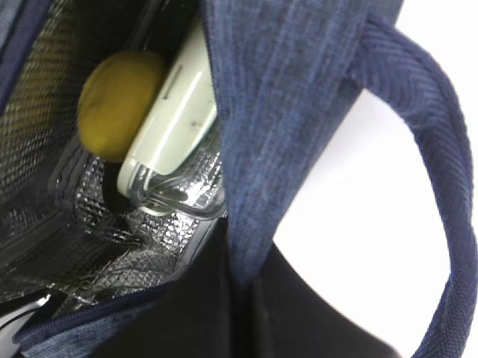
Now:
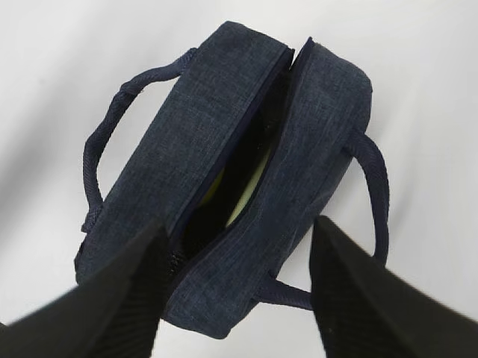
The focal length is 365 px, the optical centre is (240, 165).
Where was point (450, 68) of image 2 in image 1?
out of view
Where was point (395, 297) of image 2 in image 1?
on the gripper
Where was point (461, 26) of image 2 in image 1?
out of view
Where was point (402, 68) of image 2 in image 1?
out of view
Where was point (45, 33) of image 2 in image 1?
out of view
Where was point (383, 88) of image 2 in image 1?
out of view
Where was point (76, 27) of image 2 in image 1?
out of view
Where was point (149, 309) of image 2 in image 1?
on the gripper
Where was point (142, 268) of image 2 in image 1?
on the gripper
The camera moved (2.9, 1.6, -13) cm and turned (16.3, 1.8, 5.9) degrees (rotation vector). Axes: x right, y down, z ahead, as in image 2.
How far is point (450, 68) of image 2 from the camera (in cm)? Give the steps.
Match in image 1: out of view, so can't triangulate
Estimated depth: about 41.5 cm
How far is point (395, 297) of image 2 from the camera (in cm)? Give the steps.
Match in image 1: it moves with the camera, so can't triangulate
Estimated depth: about 7.5 cm
